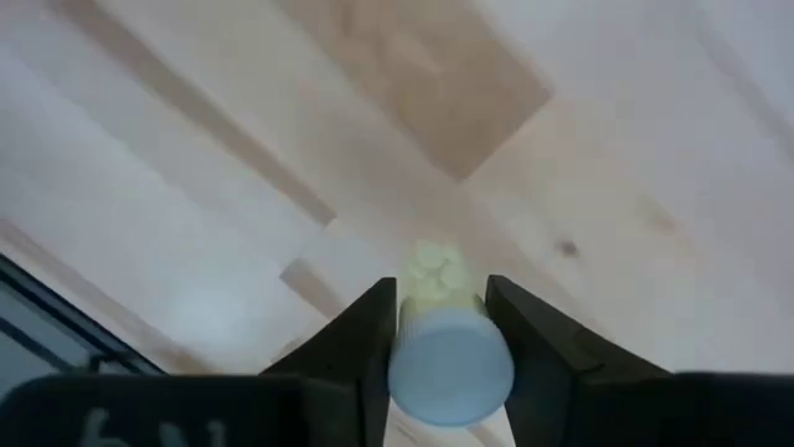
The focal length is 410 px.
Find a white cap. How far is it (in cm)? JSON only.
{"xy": [449, 360], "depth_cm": 7.7}
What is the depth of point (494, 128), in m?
0.144
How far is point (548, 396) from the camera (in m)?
0.070
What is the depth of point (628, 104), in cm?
13.4
